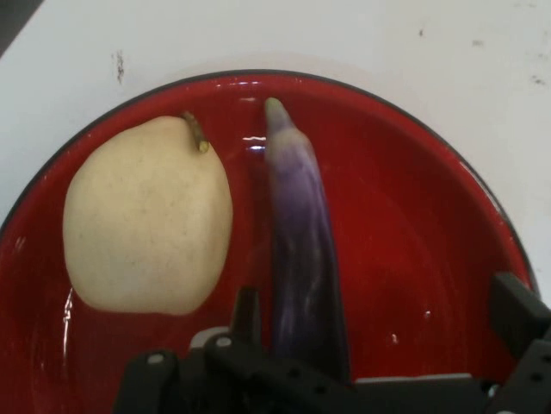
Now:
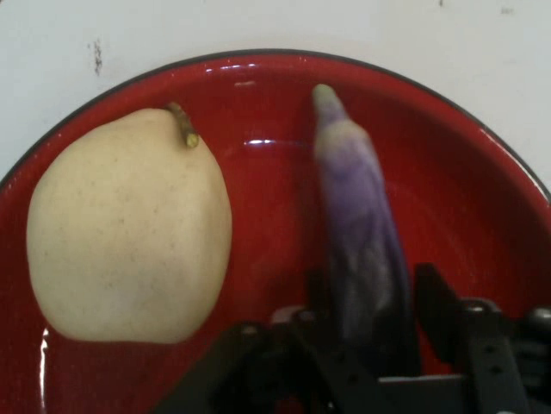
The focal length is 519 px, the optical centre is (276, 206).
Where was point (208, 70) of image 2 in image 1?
[218, 85]
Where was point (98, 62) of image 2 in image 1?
[120, 70]
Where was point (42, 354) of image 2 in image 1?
[65, 322]
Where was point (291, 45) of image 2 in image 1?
[289, 64]
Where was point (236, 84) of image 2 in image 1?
[240, 99]
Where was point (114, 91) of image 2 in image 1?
[136, 100]
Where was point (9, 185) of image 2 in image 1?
[45, 177]
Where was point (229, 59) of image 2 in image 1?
[236, 77]
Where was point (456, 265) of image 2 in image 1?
[421, 260]
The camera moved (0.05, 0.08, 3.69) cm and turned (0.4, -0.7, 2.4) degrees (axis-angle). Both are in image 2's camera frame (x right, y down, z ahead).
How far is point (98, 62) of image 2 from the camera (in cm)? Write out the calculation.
In image 1: (120, 70)
Lens distortion: small
With the camera's turn undone = (120, 70) rotated by (-0.4, 0.7, -2.4) degrees = (122, 81)
Shift in x = 122 - 98 = 24 px
Pixels from centre = 122 - 276 = -154 px
Depth = (focal length × move right - pixels from centre × move ahead) / shift = (519 × 0.05 - (-154) × 3.69) / 24 = (25.95 - (-568.26)) / 24 = 594.21 / 24 = 24.8 cm
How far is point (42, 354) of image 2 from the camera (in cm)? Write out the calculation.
In image 1: (65, 322)
Lens distortion: small
With the camera's turn undone = (65, 322) rotated by (-0.4, 0.7, -2.4) degrees = (77, 334)
Shift in x = 77 - 42 = 35 px
Pixels from centre = 77 - 276 = -199 px
Depth = (focal length × move right - pixels from centre × move ahead) / shift = (519 × 0.05 - (-199) × 3.69) / 35 = (25.95 - (-734.31)) / 35 = 760.26 / 35 = 21.7 cm
